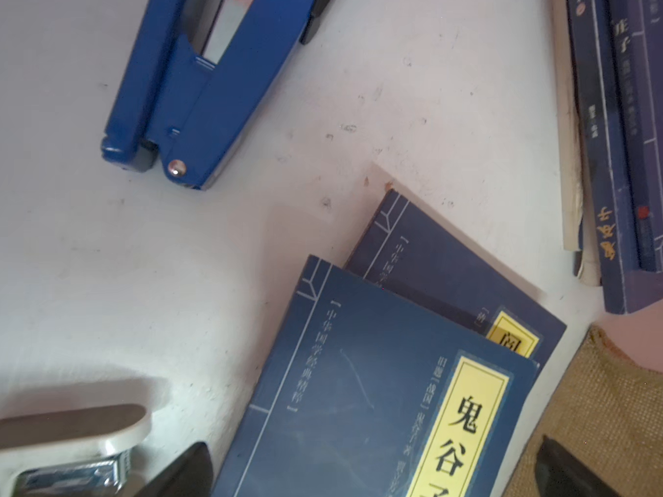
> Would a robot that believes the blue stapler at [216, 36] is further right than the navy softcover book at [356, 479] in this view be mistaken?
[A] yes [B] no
A
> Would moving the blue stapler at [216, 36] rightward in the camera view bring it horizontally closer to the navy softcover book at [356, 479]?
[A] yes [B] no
A
